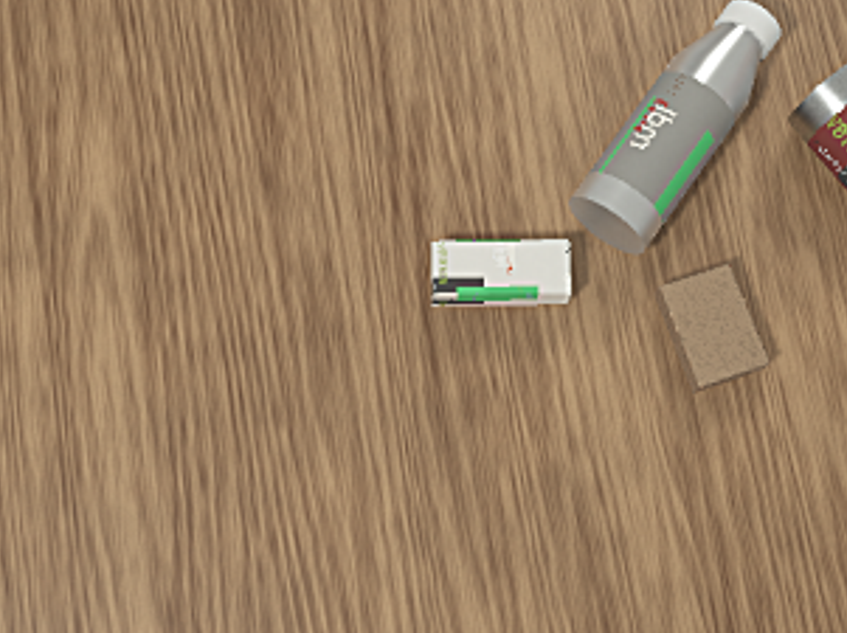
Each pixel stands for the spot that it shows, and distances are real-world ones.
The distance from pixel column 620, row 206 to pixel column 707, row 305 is 2.5in.
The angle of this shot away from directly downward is 14°.
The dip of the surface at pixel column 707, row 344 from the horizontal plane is 0°.
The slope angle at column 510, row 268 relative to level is 0°.
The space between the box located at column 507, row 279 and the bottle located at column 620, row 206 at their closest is 0.6in.
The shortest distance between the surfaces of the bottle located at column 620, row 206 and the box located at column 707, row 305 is 0.7in.
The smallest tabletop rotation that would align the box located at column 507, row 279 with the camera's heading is 89°.
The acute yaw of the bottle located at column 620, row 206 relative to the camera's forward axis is 38°.
